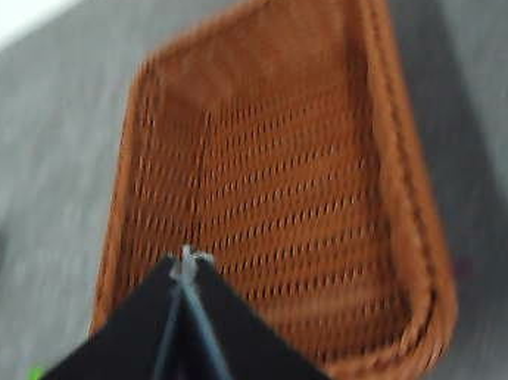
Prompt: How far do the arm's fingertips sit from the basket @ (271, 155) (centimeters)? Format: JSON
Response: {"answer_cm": 30.0}

